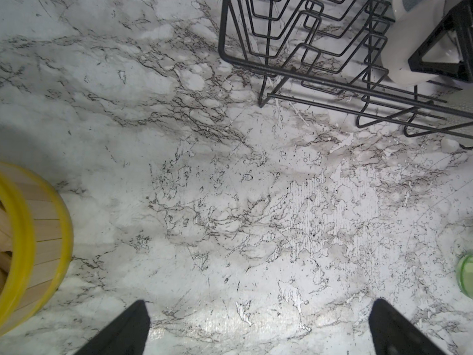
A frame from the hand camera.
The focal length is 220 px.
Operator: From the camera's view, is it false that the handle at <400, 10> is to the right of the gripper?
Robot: no
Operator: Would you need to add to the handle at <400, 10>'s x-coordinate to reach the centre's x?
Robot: no
